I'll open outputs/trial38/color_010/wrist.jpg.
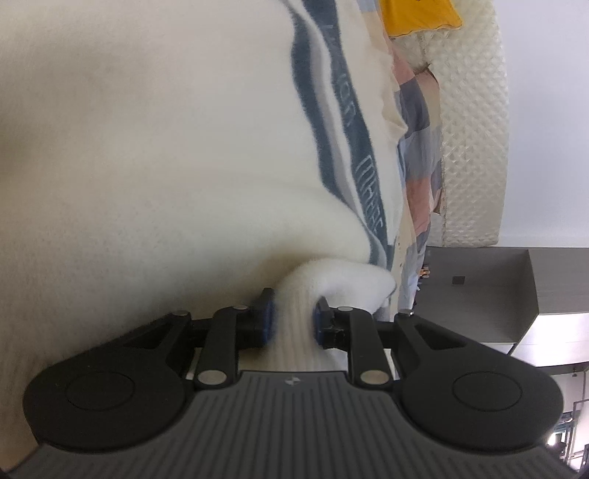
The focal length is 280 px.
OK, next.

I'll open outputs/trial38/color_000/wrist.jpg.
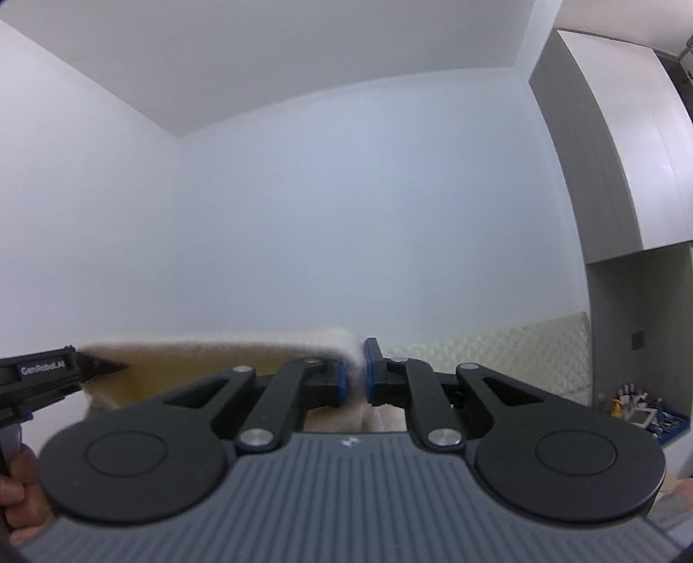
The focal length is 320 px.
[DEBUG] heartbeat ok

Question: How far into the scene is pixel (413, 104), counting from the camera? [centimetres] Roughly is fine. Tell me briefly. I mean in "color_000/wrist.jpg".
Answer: I'd say 157 centimeters.

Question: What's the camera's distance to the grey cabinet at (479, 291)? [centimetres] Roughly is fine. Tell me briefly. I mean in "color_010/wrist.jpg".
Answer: The grey cabinet at (479, 291) sits about 154 centimeters away.

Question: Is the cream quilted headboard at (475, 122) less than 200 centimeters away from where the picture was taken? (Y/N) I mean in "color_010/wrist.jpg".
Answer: Y.

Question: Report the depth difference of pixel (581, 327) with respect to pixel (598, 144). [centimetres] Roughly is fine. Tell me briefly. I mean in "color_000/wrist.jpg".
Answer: That's about 26 centimeters.

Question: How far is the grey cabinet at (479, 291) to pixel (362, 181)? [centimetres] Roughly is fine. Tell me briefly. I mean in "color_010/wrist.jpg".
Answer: The distance is about 172 centimeters.

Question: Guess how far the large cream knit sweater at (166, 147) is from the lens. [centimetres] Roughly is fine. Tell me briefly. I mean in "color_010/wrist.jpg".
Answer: Close to 10 centimeters.

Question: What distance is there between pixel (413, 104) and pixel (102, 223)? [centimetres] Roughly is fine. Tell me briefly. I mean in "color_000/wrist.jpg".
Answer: Roughly 175 centimeters in a straight line.

